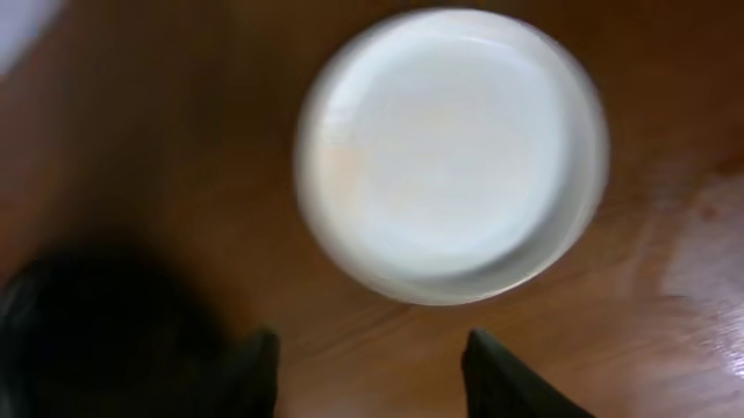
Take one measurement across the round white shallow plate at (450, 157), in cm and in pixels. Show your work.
Physical size ≈ 22.0 cm
Opposite edges: (295, 156), (606, 156)
Size in the image = 606 − 295 = 311 px
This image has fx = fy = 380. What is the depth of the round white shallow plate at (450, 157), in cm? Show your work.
Depth = focal length × physical size / size in the image = 380 × 22.0 / 311 = 26.9 cm
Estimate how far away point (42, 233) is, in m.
0.410
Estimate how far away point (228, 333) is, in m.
0.345
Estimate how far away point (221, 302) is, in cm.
34.4
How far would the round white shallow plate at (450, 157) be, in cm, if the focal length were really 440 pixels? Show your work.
Depth = focal length × physical size / size in the image = 440 × 22.0 / 311 = 31.1 cm
